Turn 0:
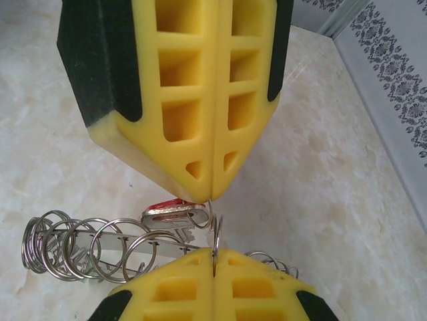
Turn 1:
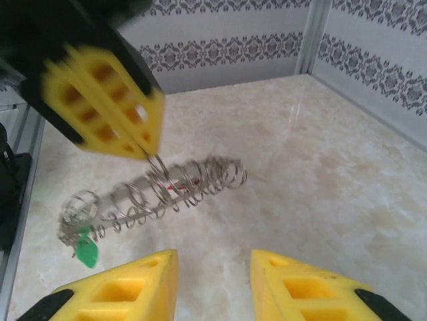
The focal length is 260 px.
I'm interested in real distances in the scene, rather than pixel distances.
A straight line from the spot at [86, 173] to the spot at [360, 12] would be 28.0 in long.
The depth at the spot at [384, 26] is 22.9 in.
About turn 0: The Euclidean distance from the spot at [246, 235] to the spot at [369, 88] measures 21.2 in.
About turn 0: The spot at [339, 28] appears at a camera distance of 28.7 in.
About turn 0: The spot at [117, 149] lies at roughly 2.7 in from the camera.
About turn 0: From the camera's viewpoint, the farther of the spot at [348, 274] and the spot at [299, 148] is the spot at [299, 148].
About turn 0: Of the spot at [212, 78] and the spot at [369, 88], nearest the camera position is the spot at [212, 78].
